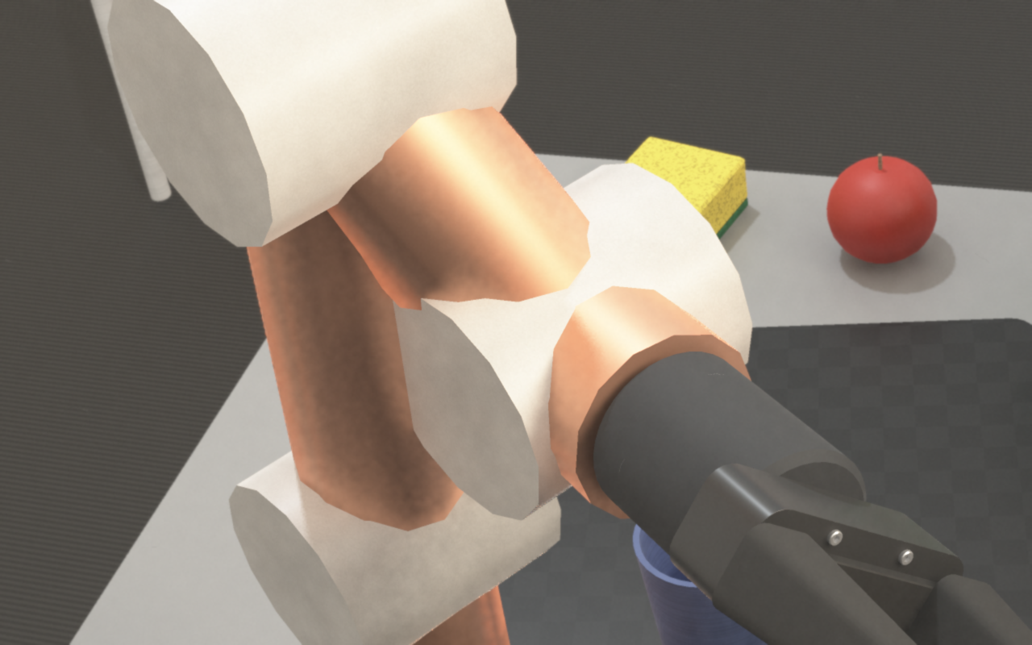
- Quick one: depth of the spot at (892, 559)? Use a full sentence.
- The spot at (892, 559) has a depth from the camera of 0.64 m.
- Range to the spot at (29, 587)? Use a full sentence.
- Relative to the camera, the spot at (29, 587) sits at a depth of 2.29 m.
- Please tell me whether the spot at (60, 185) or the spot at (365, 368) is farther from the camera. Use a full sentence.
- Of the spot at (60, 185) and the spot at (365, 368), the more distant from the viewpoint is the spot at (60, 185).
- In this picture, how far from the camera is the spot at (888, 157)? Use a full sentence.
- The spot at (888, 157) lies at roughly 1.25 m from the camera.
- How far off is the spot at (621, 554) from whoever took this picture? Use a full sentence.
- The spot at (621, 554) lies at roughly 1.10 m from the camera.
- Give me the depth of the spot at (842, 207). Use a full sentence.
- The range from the camera to the spot at (842, 207) is 1.24 m.
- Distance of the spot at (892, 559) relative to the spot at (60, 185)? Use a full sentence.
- The spot at (60, 185) and the spot at (892, 559) are 2.42 m apart.
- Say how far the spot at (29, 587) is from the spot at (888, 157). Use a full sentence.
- A straight line from the spot at (29, 587) to the spot at (888, 157) would be 1.34 m long.
